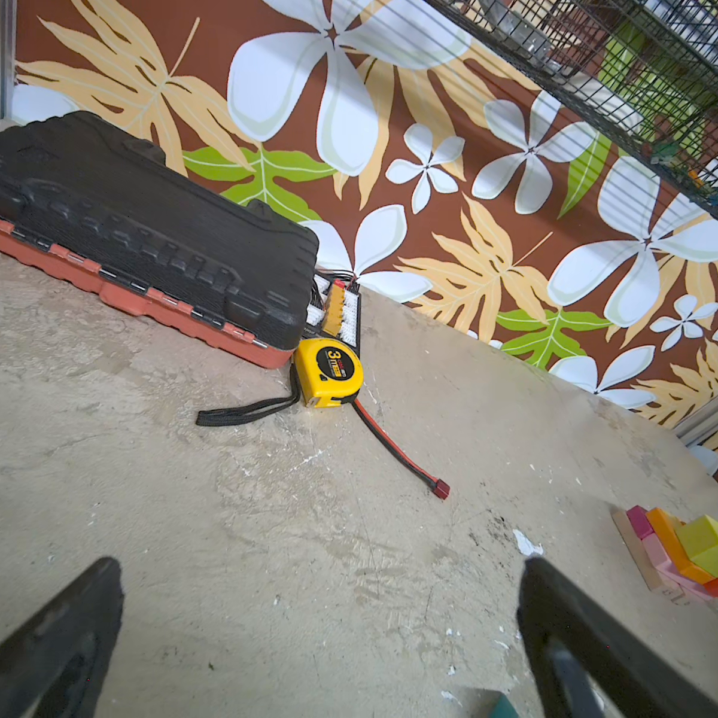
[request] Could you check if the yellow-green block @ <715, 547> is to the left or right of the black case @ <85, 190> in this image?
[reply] Right
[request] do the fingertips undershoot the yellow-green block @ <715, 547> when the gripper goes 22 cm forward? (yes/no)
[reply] No
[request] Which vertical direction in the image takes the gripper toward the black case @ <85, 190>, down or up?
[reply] Up
